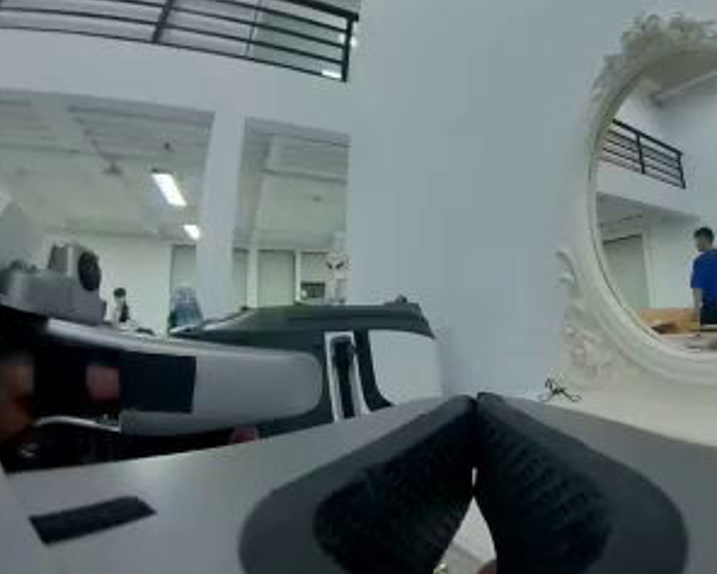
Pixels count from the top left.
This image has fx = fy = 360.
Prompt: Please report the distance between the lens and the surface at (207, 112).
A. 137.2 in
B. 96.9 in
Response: B. 96.9 in

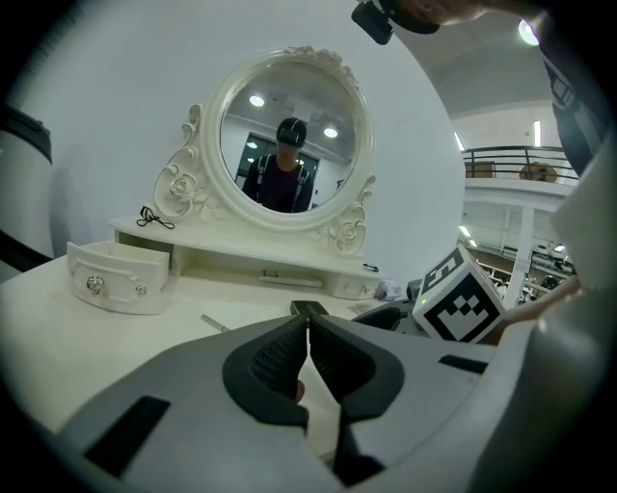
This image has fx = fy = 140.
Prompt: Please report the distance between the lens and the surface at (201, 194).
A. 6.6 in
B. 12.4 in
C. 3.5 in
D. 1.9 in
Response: B. 12.4 in

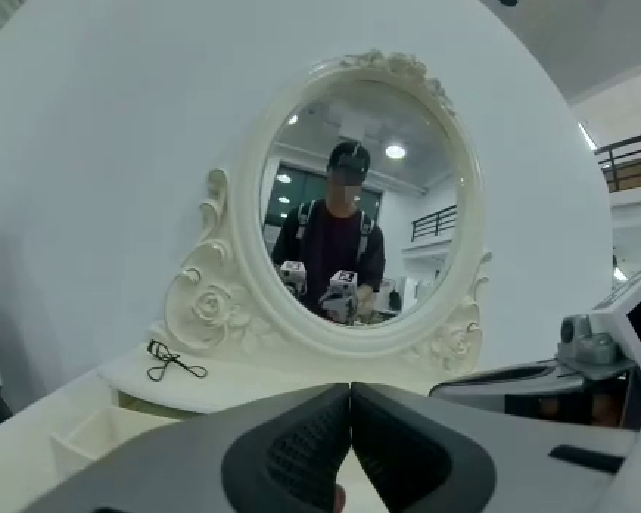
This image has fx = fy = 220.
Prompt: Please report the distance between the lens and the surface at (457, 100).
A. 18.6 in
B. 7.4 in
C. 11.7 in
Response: A. 18.6 in

